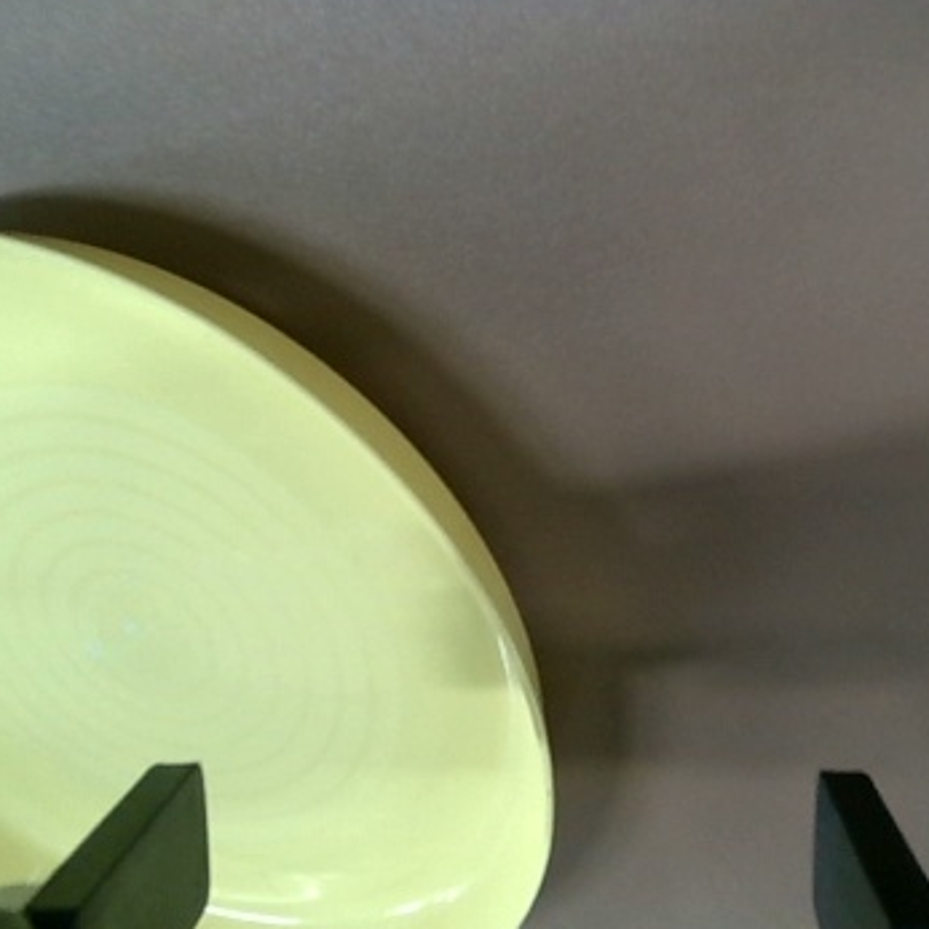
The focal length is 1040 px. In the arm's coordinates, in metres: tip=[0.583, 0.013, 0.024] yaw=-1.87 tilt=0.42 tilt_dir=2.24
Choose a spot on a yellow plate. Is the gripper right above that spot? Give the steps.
Yellow plate: at (68, 534)
Spot straight below the gripper: (538, 754)
Gap right in the picture ≈ -0.096 m
Gap up in the picture ≈ 0.022 m
Picture right, in the arm's axes = (cos(yaw), sin(yaw)) = (cos(-1.87), sin(-1.87)) = (-0.295, -0.956)
Picture up, in the arm's axes = (-sin(yaw), cos(yaw)) = (0.956, -0.295)
Move = gap right * picture right + gap up * picture up = -0.096 * (-0.295, -0.956) + 0.022 * (0.956, -0.295) = (0.049, 0.085) m
Target = tip + move = (0.583, 0.013) + (0.049, 0.085) = (0.632, 0.098) m
Length of the move = sqrt(0.049^2 + 0.085^2) = 0.098 m
Lined up (within 0.02 m)? 0.098 >= 0.02, so no
